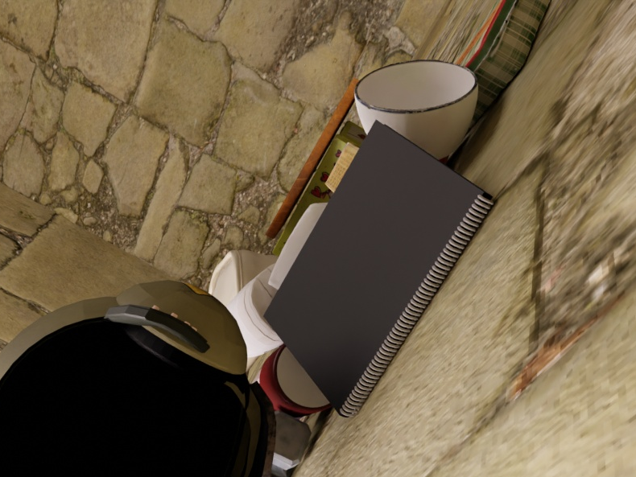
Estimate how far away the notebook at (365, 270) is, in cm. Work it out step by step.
Endpoints: (440, 161), (303, 370)
Physical size ≈ 20.7 cm
Apparent size = √((440 - 303)² + (370 - 161)²) = 250 px
Focal length ≈ 740 px
Distance from the camera = focal length × physical size / apparent size = 740 × 20.7 / 250 = 61.3 cm
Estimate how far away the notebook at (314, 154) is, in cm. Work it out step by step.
Endpoints: (358, 80), (268, 239)
Physical size ≈ 26.0 cm
Apparent size = √((358 - 268)² + (239 - 80)²) = 183 px
Distance from the camera = focal length × physical size / apparent size = 740 × 26.0 / 183 = 105.1 cm
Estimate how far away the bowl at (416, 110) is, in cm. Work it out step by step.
Endpoints: (354, 103), (477, 103)
Physical size ≈ 11.9 cm
Apparent size = 477 - 354 = 123 px
Distance from the camera = focal length × physical size / apparent size = 740 × 11.9 / 123 = 71.6 cm
